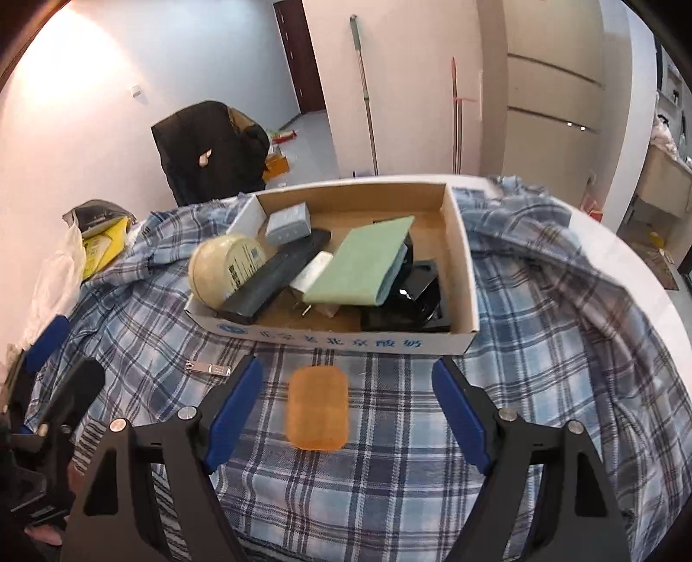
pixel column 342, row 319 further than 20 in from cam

No

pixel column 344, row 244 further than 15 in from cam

No

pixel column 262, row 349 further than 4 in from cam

Yes

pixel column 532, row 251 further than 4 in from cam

Yes

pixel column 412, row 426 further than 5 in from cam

Yes

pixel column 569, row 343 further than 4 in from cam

Yes

